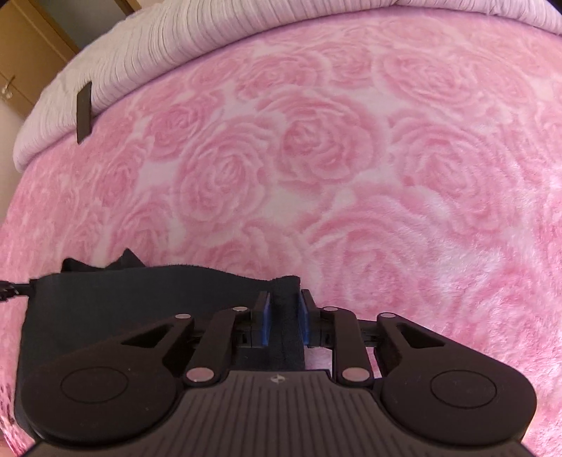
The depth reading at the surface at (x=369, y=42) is 10.9 in.
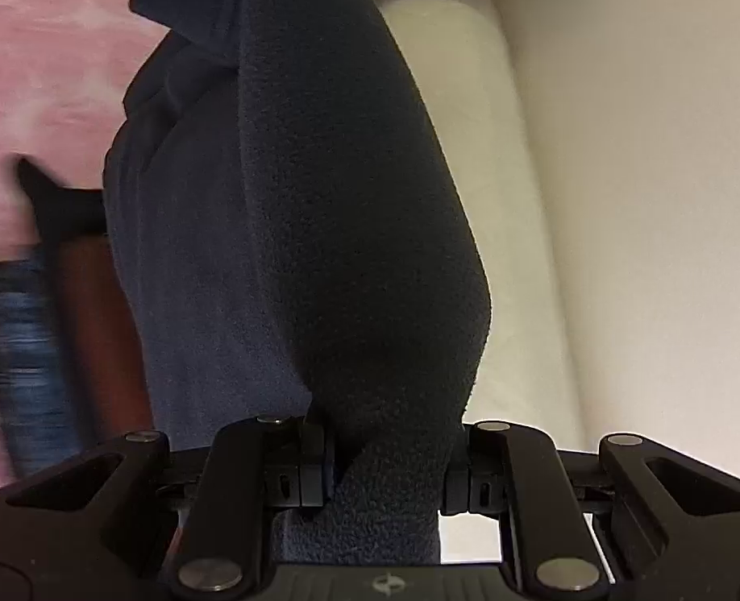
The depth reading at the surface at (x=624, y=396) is 32.7 in.
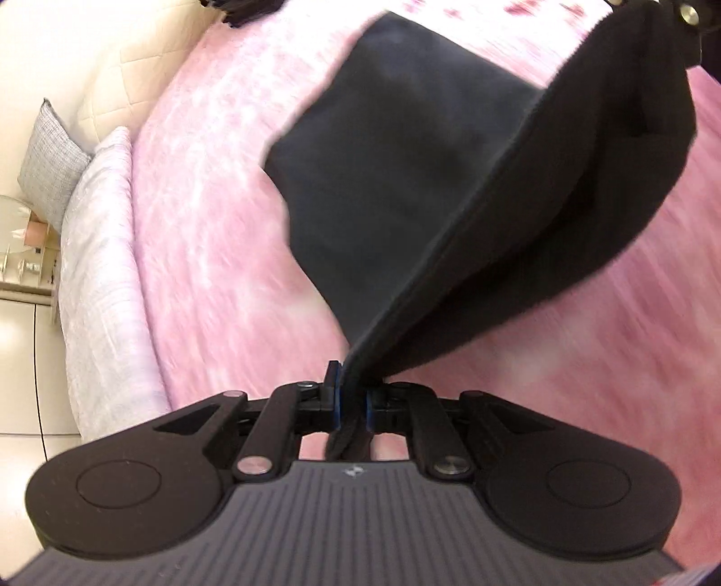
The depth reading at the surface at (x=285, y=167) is 16.0 in.
